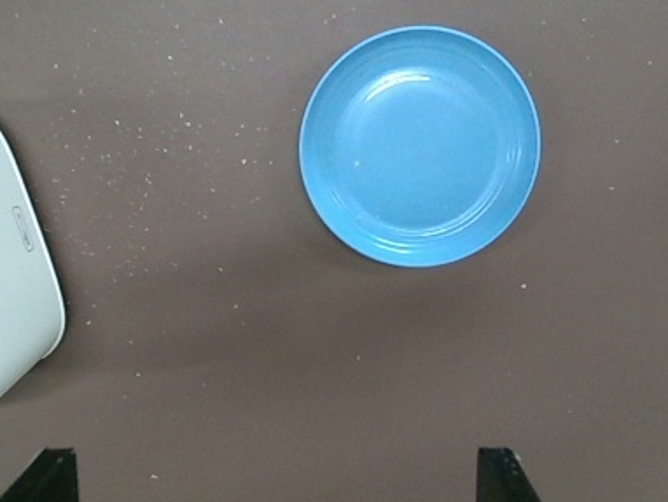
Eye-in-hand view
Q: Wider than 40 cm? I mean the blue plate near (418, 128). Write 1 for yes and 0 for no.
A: 0
